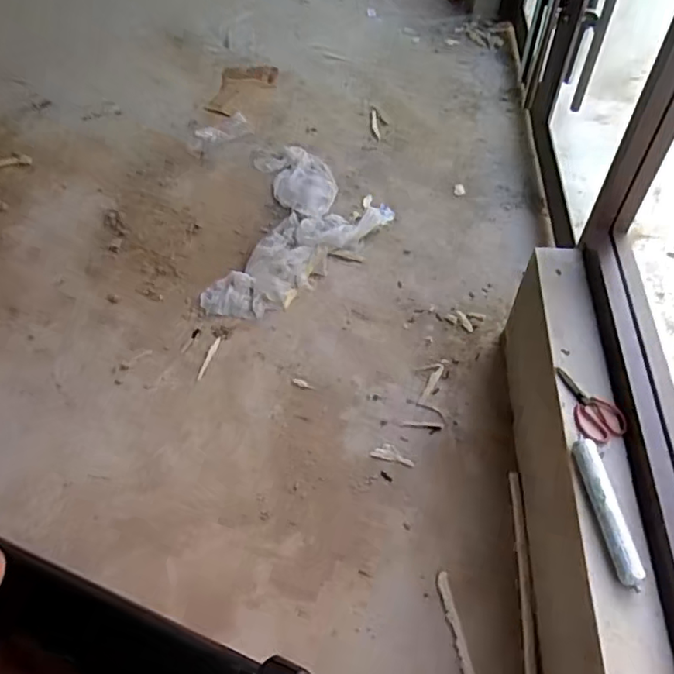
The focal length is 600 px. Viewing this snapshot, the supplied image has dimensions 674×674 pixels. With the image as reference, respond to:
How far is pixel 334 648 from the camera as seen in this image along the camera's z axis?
134.4 cm

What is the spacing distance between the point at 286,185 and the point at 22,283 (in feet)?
3.026

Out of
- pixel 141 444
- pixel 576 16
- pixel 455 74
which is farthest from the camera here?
pixel 455 74

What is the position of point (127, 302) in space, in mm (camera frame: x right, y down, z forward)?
(-658, -108, 1874)

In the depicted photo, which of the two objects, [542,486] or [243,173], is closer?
[542,486]

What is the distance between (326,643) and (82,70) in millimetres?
2254

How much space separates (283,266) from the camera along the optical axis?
186.0 centimetres

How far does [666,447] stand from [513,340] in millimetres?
604

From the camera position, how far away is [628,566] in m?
1.036

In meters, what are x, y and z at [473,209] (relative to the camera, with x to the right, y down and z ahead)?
(0.469, -0.437, 2.046)

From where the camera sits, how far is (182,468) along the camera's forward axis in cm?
158.2

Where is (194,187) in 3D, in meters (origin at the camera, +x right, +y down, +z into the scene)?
(-0.507, -0.532, 2.116)

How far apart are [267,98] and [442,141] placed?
2.377 feet

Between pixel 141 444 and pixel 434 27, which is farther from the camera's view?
pixel 434 27

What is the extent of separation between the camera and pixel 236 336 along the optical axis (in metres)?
1.791

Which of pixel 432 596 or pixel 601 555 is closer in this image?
pixel 601 555

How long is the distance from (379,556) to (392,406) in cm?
40.6

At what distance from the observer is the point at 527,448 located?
1505mm

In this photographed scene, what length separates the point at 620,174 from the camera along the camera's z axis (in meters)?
1.340

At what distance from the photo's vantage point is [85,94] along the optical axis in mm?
2281

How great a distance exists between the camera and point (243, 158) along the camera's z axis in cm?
218.9

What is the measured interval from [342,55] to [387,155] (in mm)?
630

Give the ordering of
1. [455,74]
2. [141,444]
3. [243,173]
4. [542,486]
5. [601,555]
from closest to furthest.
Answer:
[601,555]
[542,486]
[141,444]
[243,173]
[455,74]
